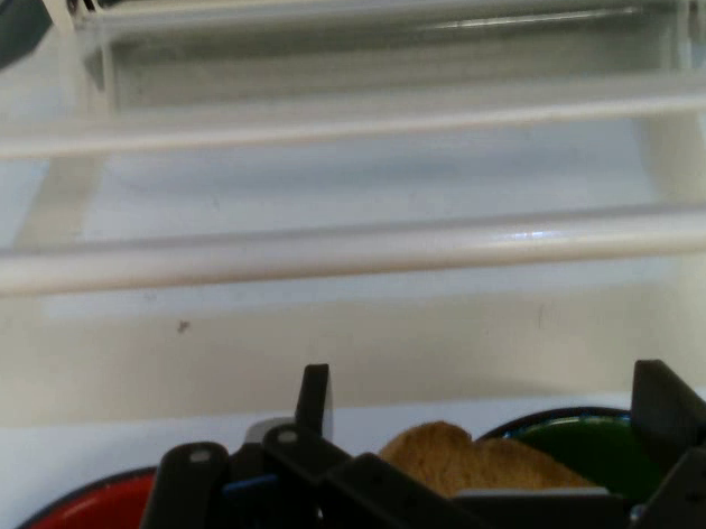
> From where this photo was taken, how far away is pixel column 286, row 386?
0.339 m.
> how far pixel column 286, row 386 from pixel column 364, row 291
0.068 m.
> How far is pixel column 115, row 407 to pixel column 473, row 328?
0.184 m.
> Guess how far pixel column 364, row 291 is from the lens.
0.369 m.
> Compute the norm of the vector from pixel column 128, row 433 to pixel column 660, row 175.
0.328 m.
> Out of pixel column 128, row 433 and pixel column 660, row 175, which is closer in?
Pixel column 128, row 433.
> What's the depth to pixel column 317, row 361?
0.345 m.
